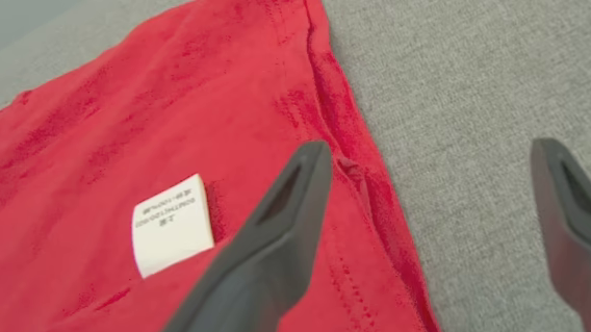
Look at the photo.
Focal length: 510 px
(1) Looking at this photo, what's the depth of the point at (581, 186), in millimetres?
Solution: 84 mm
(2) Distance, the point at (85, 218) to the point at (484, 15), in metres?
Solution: 0.185 m
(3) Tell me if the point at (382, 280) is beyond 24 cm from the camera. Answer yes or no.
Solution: no
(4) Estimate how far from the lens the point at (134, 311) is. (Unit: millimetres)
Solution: 190 mm
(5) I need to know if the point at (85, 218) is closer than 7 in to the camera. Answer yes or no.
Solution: no
